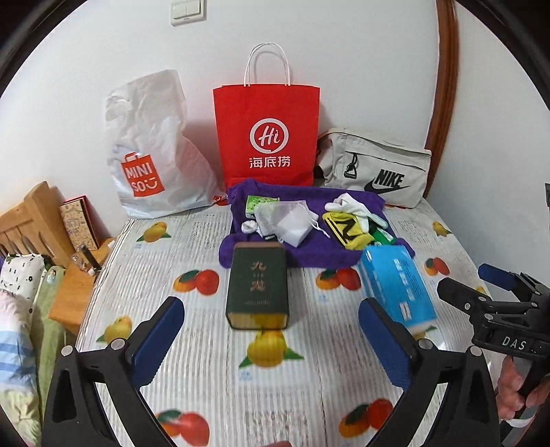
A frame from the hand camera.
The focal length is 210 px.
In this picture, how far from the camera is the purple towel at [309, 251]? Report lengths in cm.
34.8 cm
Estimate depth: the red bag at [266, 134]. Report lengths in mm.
424 mm
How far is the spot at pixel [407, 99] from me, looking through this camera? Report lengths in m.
0.467 m
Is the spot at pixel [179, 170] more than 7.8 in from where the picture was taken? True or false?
True
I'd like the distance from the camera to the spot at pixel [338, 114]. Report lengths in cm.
50.9 cm
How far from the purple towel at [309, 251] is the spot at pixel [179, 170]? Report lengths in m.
0.292 m
